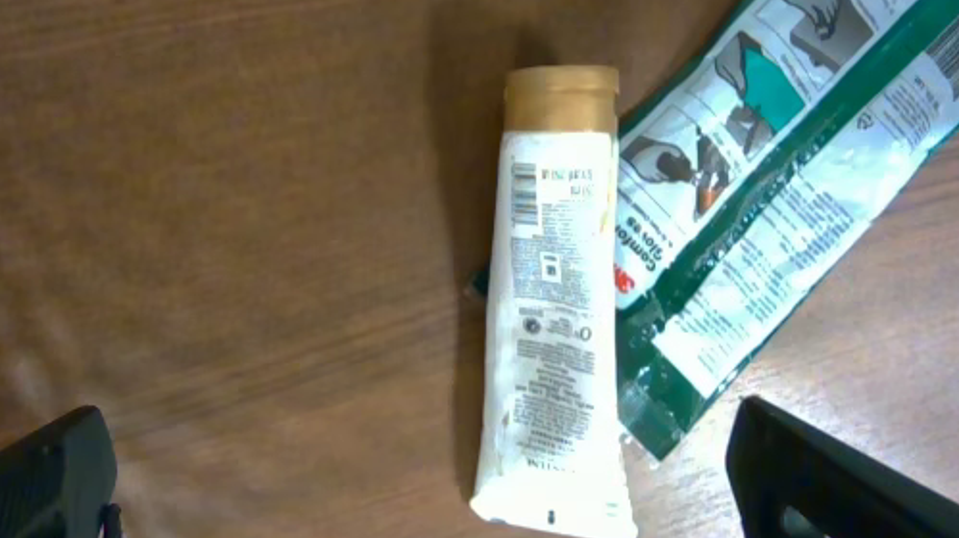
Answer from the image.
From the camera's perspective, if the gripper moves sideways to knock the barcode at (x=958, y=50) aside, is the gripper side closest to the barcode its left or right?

right

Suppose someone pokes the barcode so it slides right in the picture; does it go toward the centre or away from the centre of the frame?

away from the centre

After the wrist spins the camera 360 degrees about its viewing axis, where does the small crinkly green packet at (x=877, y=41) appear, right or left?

right

